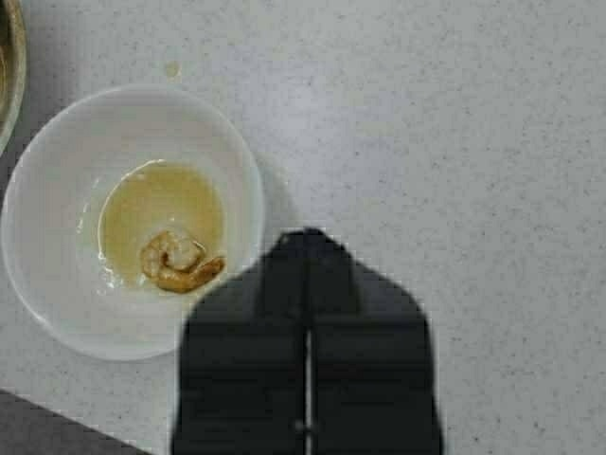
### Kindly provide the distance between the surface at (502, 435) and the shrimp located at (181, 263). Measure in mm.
201 millimetres

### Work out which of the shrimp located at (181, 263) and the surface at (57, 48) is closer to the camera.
The shrimp located at (181, 263)

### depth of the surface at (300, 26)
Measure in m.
0.379 metres

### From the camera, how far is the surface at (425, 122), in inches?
14.0 inches

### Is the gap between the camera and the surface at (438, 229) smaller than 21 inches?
Yes

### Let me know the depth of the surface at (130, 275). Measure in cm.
36.0 centimetres

